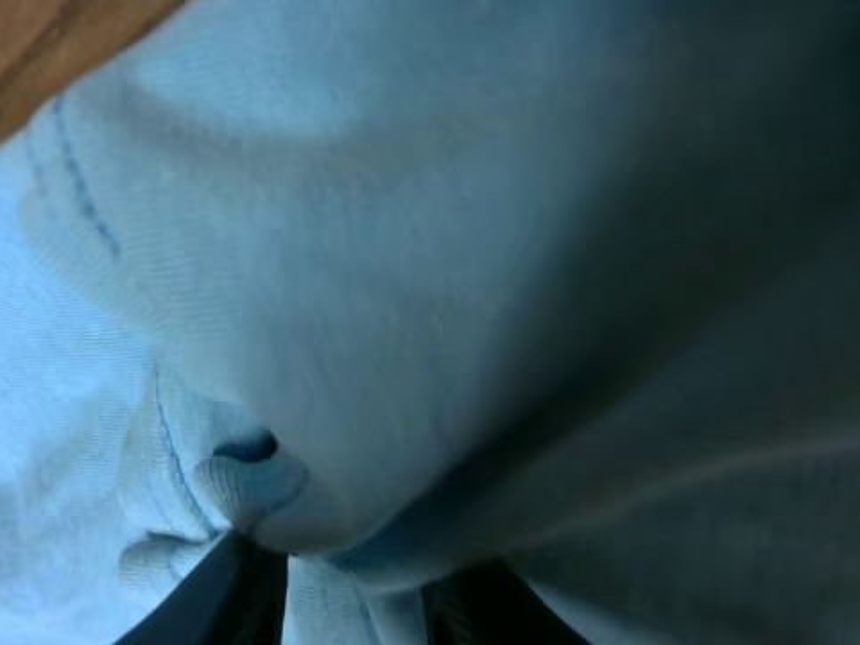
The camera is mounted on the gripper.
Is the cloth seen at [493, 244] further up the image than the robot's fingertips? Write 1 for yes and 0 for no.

1

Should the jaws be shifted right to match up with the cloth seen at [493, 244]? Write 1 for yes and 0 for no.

1

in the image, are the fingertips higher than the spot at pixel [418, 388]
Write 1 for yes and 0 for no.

0

